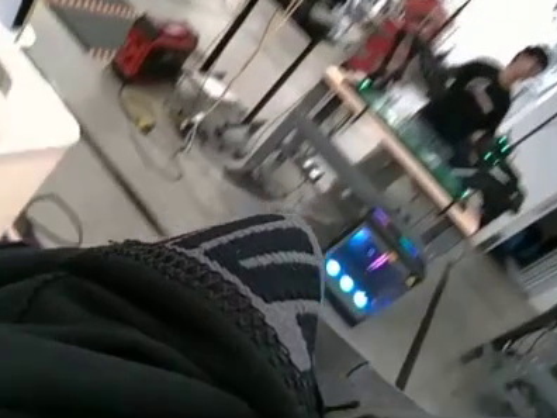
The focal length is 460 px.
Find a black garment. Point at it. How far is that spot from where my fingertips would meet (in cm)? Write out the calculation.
Where the fingertips would meet: pixel (265, 332), depth ≈ 10.9 cm
Black garment: pixel (456, 113), depth ≈ 314.1 cm
Ahead = object depth − fingertip depth = 314.1 − 10.9 = 303.2 cm
Right of the fingertips ≈ 162.1 cm
Down from the fingertips ≈ -100.2 cm
Distance = √(ahead² + right² + down²) = √(303.2² + 162.1² + (-100.2)²) = 358.1 cm
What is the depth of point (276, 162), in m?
3.539
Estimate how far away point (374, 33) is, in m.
3.388
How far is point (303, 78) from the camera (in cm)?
341.1
